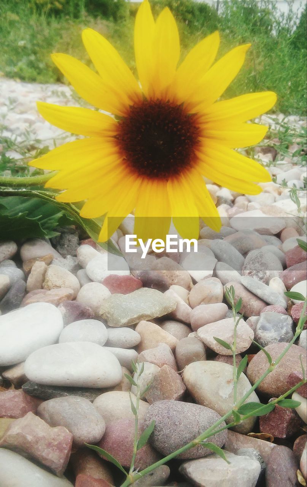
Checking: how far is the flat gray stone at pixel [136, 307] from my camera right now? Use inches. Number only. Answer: 13.3
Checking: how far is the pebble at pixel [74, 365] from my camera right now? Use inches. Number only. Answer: 11.4
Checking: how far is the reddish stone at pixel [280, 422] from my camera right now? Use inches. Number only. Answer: 11.5
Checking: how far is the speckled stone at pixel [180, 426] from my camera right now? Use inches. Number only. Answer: 10.7
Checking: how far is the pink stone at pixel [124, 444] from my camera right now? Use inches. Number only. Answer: 10.8
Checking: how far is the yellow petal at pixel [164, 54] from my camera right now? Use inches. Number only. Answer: 10.1
